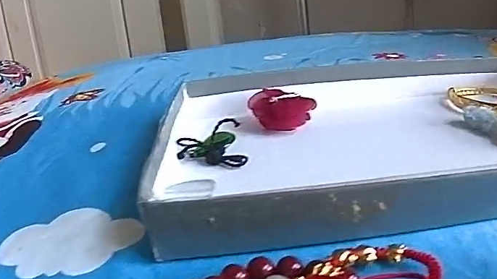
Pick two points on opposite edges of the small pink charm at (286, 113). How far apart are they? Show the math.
Actual size: about 4.3 cm
Edge pixels: (248, 103), (308, 119)
Size in the image = sqrt((308 - 248)^2 + (119 - 103)^2) = 62 px
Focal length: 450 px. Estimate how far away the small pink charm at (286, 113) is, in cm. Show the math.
Depth = focal length * actual size / size in the image = 450 * 4.3 / 62 = 31.2 cm
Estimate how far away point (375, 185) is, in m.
0.187
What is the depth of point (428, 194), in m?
0.192
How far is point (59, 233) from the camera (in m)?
0.232
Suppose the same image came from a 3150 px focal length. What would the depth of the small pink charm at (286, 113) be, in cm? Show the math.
Depth = focal length * actual size / size in the image = 3150 * 4.3 / 62 = 218.5 cm
